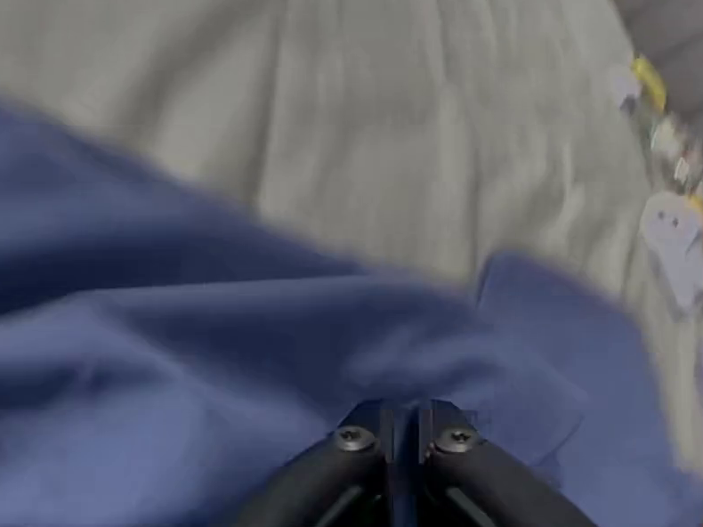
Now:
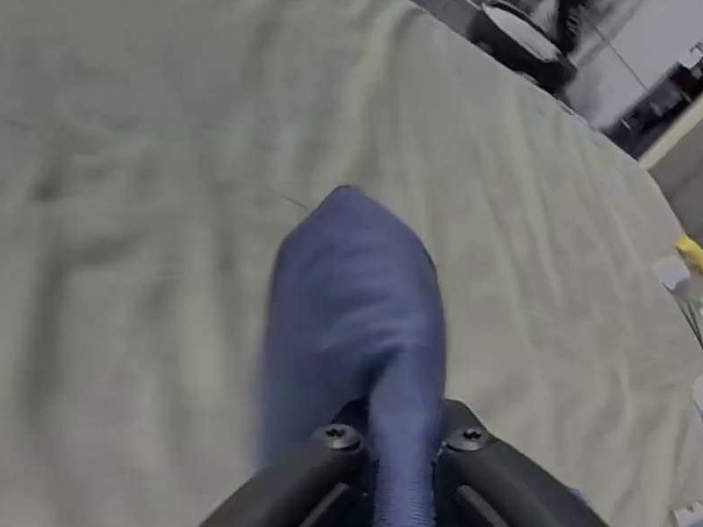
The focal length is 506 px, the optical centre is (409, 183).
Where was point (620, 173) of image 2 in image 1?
out of view
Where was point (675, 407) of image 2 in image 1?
[624, 220]
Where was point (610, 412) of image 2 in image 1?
[548, 191]
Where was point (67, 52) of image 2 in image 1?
out of view
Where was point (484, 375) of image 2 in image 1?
[362, 61]
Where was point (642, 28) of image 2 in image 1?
out of view
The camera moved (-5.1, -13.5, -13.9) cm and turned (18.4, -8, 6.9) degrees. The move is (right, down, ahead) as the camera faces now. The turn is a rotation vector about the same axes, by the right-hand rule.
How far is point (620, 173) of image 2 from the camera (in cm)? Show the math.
Same point in image 1: out of view, so can't triangulate
Estimated depth: about 115.3 cm
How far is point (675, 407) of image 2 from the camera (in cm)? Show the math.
Same point in image 1: (624, 220)
Lens distortion: too large to triangulate
Estimated depth: about 55.4 cm
